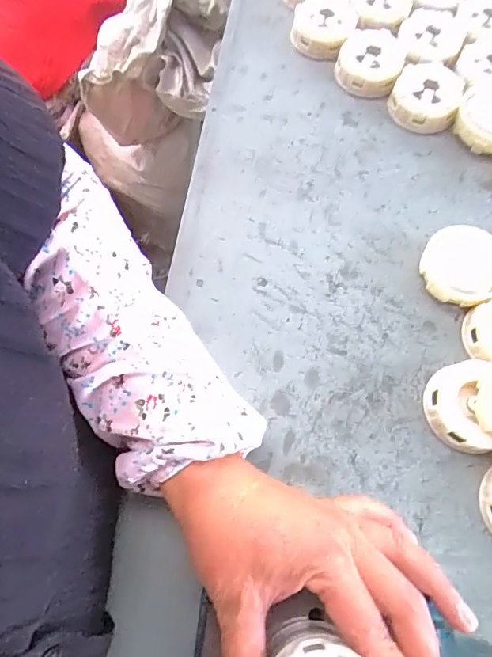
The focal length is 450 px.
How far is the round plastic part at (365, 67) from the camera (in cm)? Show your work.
Edges: (335, 63), (404, 63)
Real span ≈ 6.7 cm
Apparent span = 404 − 335 = 69 px
Depth = focal length × real span ÷ apparent span = 450 × 6.7 ÷ 69 = 43.7 cm
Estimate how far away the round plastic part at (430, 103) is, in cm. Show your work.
Edges: (388, 98), (462, 98)
Real span ≈ 6.9 cm
Apparent span = 462 − 388 = 74 px
Depth = focal length × real span ÷ apparent span = 450 × 6.9 ÷ 74 = 42.0 cm
